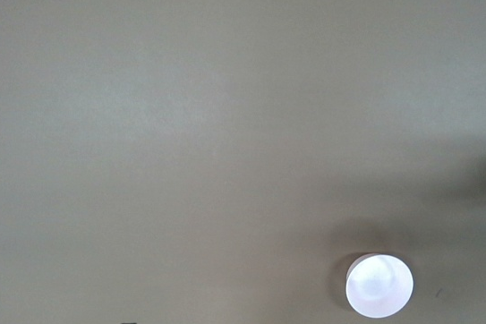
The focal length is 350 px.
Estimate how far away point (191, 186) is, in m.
0.612
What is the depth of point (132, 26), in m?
0.555
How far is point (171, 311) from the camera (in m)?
0.664
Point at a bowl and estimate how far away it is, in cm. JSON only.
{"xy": [379, 285], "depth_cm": 64.8}
